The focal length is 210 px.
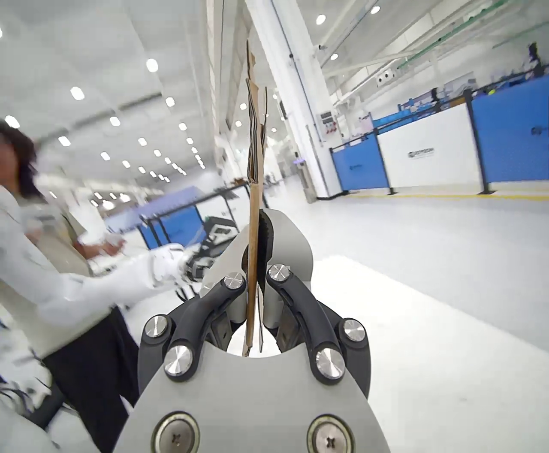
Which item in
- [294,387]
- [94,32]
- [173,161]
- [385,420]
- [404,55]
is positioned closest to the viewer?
[294,387]

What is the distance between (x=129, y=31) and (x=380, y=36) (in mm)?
5030

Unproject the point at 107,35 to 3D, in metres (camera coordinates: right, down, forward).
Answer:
(-2.315, -2.806, 2.878)

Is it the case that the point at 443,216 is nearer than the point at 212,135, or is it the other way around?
the point at 443,216

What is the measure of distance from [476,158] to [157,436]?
338.5cm

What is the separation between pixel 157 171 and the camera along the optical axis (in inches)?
233.21

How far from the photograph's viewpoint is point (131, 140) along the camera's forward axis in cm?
549.9

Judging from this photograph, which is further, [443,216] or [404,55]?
[404,55]

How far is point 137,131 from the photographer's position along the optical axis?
541.7 cm

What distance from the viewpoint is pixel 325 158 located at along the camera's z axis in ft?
12.642

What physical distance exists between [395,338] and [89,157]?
690.0 centimetres

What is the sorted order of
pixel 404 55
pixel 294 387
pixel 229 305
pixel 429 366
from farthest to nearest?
1. pixel 404 55
2. pixel 429 366
3. pixel 229 305
4. pixel 294 387

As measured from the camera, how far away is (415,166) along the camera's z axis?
2.908 m

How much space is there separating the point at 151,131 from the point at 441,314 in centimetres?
662.2

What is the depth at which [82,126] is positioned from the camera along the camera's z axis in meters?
4.208

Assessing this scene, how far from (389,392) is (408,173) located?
357.1cm

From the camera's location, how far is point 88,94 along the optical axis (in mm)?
3631

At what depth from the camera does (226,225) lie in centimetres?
43.9

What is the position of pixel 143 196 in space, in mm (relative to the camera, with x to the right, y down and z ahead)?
(-3320, -682, 5781)

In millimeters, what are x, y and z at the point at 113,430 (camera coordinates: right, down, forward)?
(-469, 668, 601)

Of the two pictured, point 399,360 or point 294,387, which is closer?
point 294,387

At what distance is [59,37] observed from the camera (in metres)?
2.537

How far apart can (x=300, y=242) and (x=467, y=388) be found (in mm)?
382
